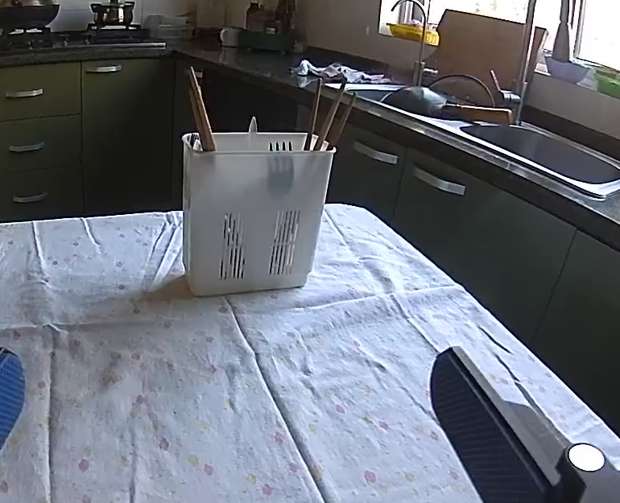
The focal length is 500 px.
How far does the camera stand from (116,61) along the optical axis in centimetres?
173.0

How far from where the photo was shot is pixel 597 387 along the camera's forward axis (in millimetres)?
714

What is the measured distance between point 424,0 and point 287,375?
1.671 meters

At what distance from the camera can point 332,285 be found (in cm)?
55.5

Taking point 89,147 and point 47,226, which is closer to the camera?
point 47,226

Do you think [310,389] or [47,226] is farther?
[47,226]

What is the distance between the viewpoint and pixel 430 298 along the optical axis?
557 millimetres

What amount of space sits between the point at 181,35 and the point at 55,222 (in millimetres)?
1983

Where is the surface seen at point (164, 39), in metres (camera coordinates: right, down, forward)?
(-0.680, -1.029, 2.166)

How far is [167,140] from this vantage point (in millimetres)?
2025

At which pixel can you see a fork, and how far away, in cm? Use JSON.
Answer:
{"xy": [281, 169], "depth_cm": 46.2}

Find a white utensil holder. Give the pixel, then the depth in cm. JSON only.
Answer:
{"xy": [257, 213], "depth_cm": 47.6}

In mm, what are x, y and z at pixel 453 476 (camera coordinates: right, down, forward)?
(114, 170, 340)

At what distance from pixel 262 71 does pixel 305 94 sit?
0.314 meters

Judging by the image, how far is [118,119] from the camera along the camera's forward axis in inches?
72.88

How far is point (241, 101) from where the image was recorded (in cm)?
150.7

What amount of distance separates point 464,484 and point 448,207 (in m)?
0.668

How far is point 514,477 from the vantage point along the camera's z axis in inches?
3.10

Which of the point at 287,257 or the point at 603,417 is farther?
the point at 603,417
